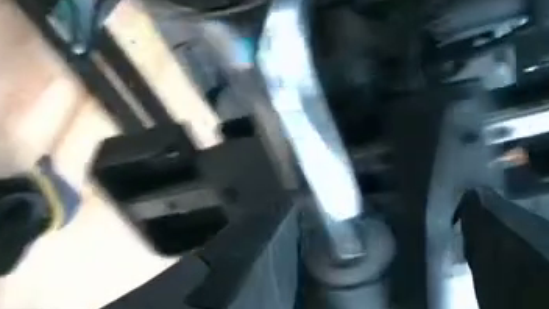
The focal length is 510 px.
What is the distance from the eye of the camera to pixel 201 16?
10.2cm

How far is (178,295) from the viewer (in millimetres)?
64

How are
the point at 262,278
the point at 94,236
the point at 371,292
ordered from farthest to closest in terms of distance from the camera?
the point at 94,236
the point at 371,292
the point at 262,278

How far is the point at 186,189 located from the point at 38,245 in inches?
14.77

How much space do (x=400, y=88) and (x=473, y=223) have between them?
70 millimetres

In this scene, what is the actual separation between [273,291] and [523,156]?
0.117 m

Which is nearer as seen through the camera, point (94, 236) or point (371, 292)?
point (371, 292)

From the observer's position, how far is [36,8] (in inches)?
21.01

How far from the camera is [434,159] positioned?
13.0 cm

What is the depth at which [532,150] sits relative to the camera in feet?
0.528

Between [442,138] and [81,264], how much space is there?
48.8cm

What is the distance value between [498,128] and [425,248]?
0.049 m

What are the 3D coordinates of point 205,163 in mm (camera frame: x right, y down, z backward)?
(-23, 3, -177)

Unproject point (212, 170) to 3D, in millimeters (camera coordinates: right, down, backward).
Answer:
(-20, 5, -175)

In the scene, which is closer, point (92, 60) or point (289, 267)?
point (289, 267)

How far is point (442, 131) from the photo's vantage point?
0.432 ft

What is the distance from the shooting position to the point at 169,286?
0.220 feet

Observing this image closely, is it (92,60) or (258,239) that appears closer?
(258,239)

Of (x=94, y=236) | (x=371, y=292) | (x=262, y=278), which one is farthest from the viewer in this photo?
(x=94, y=236)

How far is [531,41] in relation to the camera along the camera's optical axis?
0.145 metres

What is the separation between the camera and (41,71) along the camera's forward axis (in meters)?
0.545

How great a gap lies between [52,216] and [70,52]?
0.202 metres

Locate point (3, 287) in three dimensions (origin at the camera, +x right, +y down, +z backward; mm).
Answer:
(-223, 110, -459)
